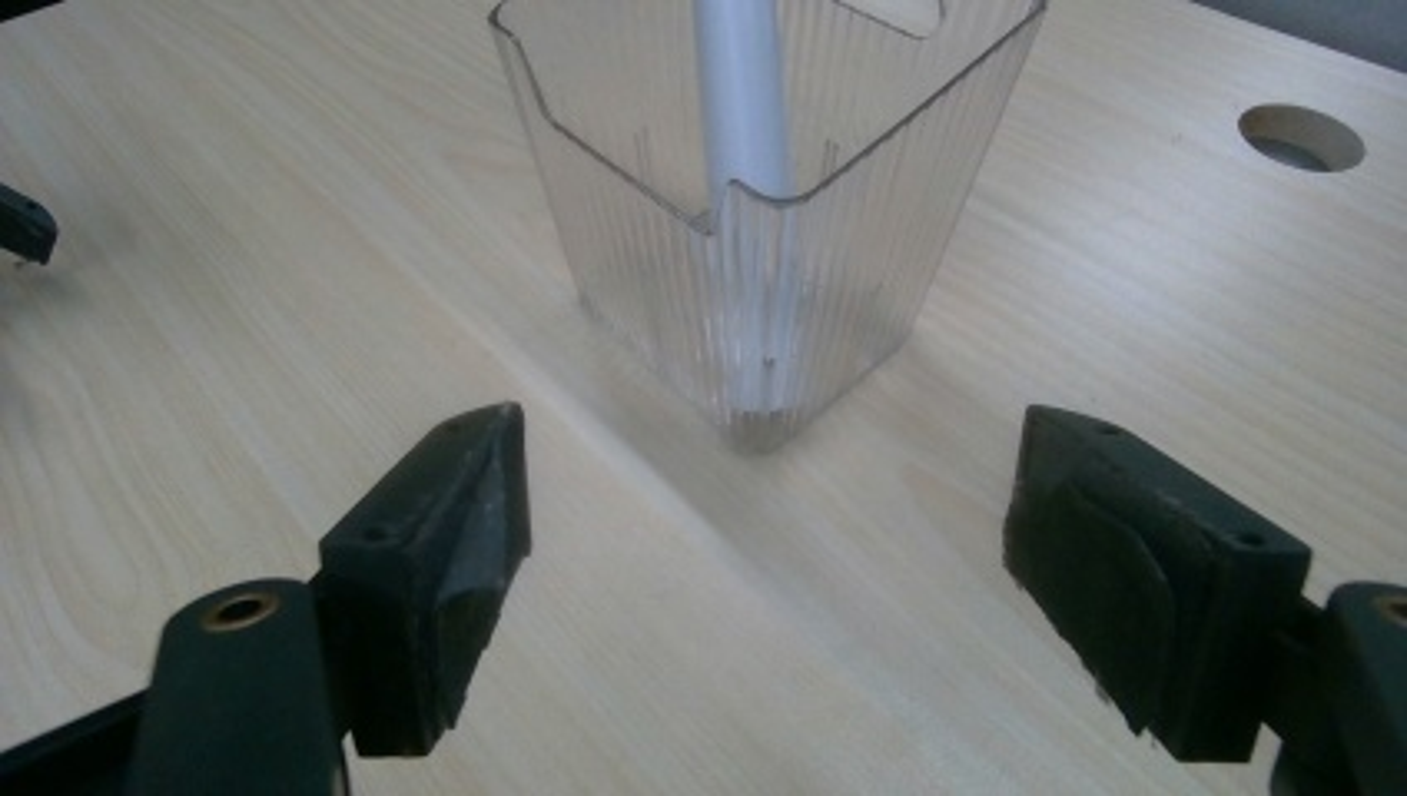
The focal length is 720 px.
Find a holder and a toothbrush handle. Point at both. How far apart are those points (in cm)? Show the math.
Holder: at (764, 247), depth ≈ 15.1 cm
Toothbrush handle: at (744, 97), depth ≈ 19.9 cm
Offset in the image plane ≈ 5.2 cm
Depth offset = 19.9 - 15.1 = 4.8 cm
Straight-line distance = sqrt(offset in the image plane^2 + depth offset^2) = sqrt(5.2^2 + 4.8^2) = 7.1 cm
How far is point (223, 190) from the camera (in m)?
0.31
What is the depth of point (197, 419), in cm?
24.5
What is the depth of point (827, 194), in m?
0.14
